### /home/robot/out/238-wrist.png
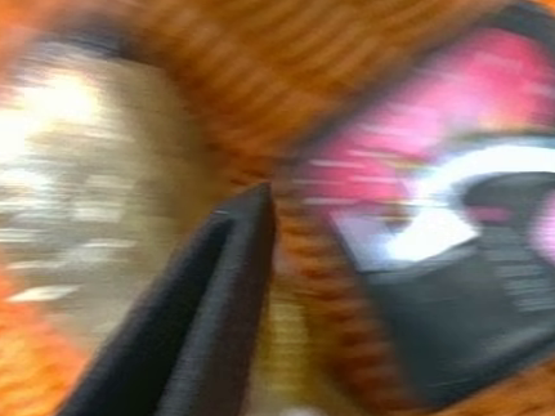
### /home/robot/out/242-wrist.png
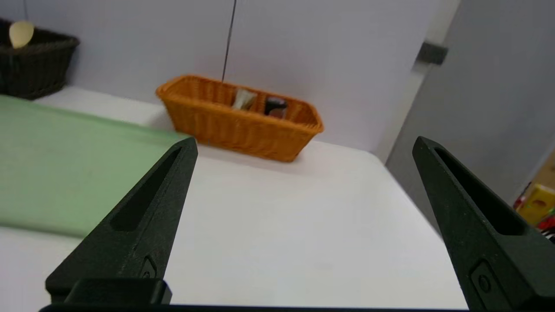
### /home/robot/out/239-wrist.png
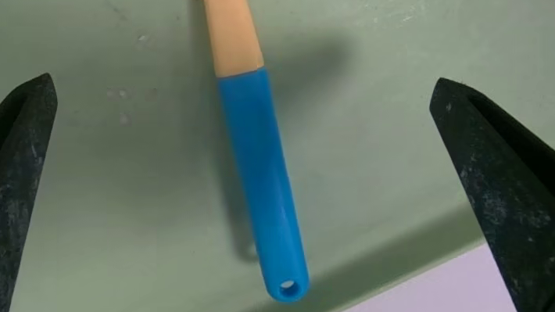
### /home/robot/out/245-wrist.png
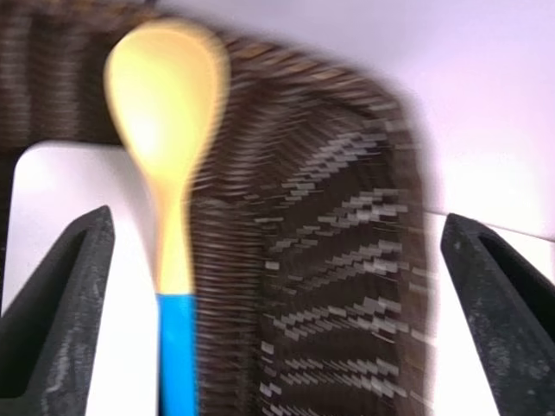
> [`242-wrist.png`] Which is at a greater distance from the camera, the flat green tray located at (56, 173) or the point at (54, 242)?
the flat green tray located at (56, 173)
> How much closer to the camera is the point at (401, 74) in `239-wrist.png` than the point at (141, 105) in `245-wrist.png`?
2.4 inches
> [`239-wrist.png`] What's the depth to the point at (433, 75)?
6.5 inches
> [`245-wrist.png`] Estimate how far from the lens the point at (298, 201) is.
11.1 inches
